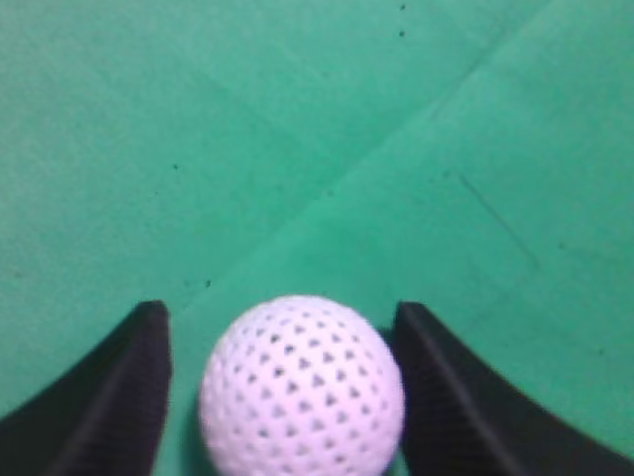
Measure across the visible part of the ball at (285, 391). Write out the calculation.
Real size ≈ 3.7 cm
Edges: (200, 391), (402, 391)
Apparent size = 402 − 200 = 202 px
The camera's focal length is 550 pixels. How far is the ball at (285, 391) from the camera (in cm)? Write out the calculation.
Distance from the camera = focal length × real size ÷ apparent size = 550 × 3.7 ÷ 202 = 10.1 cm
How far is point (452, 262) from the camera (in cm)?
13.2
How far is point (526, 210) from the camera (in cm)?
13.3
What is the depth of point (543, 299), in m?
0.134
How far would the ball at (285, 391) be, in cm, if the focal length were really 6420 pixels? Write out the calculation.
Distance from the camera = focal length × real size ÷ apparent size = 6420 × 3.7 ÷ 202 = 117.6 cm
